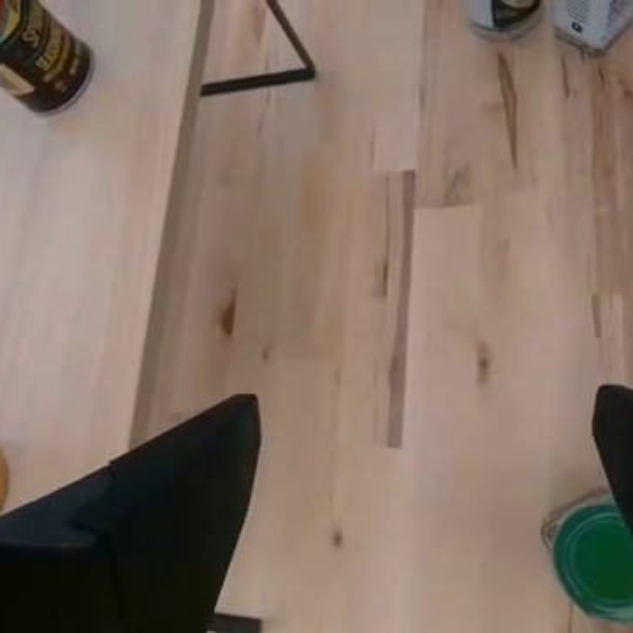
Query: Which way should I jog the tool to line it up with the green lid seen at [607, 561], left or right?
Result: right
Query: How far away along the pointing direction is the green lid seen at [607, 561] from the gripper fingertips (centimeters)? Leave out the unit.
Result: 8.0
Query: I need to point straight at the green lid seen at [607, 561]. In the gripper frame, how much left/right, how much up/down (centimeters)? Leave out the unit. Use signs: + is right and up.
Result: [8.0, -10.9]
